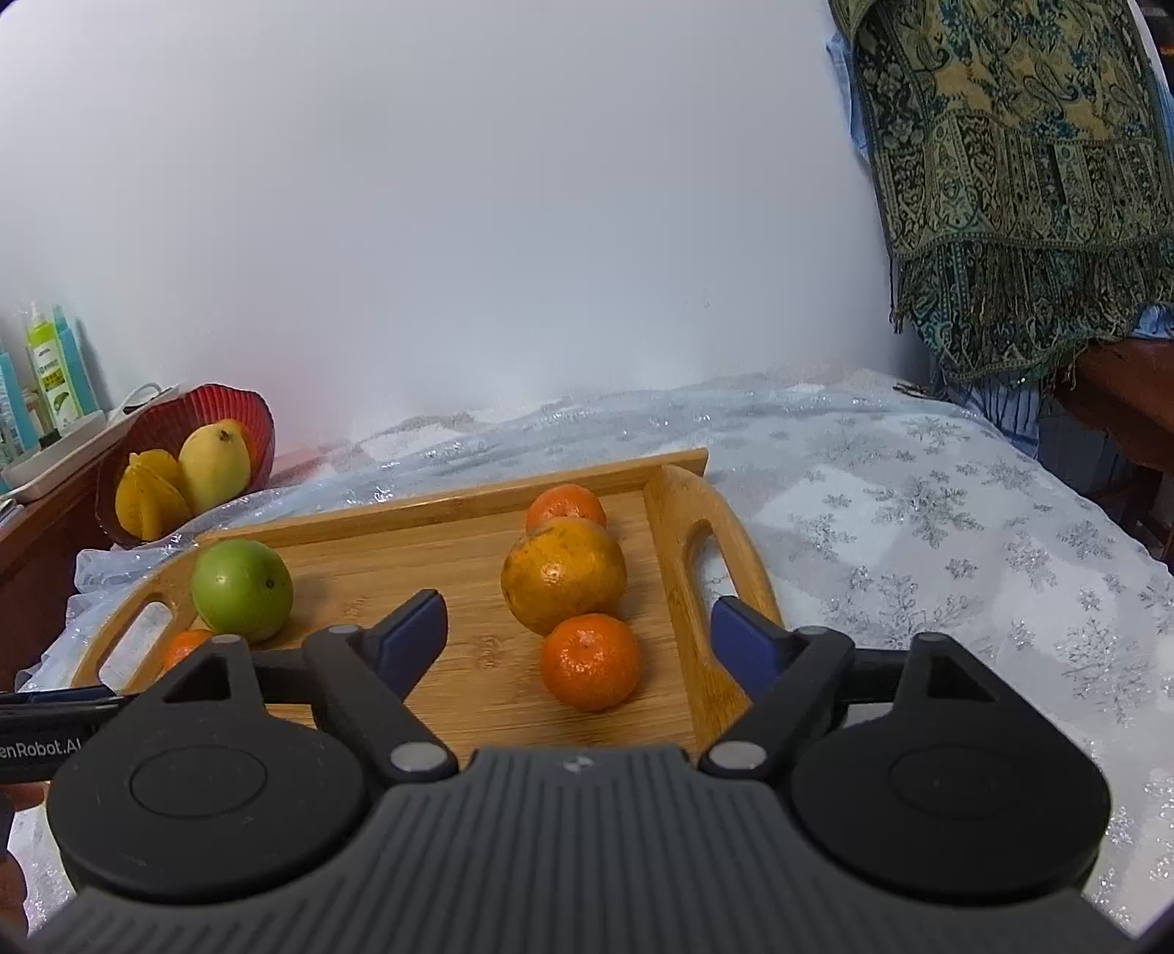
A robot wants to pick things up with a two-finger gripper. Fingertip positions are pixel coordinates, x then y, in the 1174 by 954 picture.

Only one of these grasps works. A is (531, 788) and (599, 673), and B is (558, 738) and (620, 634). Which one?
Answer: B

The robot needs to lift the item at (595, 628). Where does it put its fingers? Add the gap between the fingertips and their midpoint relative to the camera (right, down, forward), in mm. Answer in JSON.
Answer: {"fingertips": [[494, 683], [698, 679]], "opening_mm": 79, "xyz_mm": [4, 82, 197]}

